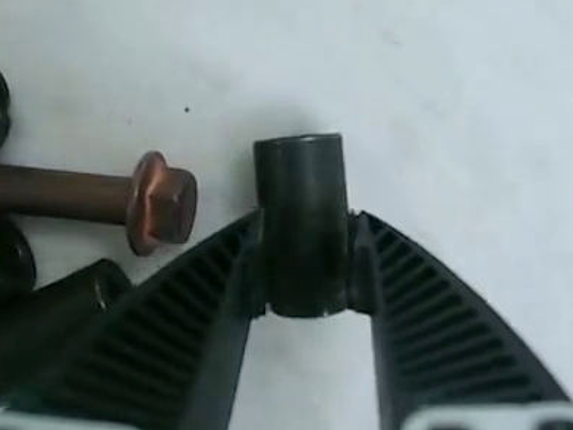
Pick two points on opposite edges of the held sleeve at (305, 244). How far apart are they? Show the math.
Physical span ≈ 3.4 cm
Opposite edges: (297, 137), (312, 317)
Apparent span = √((312 - 297)² + (317 - 137)²) = 181 px
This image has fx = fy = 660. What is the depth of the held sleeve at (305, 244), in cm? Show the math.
Distance = focal length × physical span / apparent span = 660 × 3.4 / 181 = 12.4 cm
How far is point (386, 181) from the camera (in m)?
0.143
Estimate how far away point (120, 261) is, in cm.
14.1
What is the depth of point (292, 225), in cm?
12.5
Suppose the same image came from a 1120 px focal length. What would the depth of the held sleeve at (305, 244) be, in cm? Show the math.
Distance = focal length × physical span / apparent span = 1120 × 3.4 / 181 = 21.0 cm
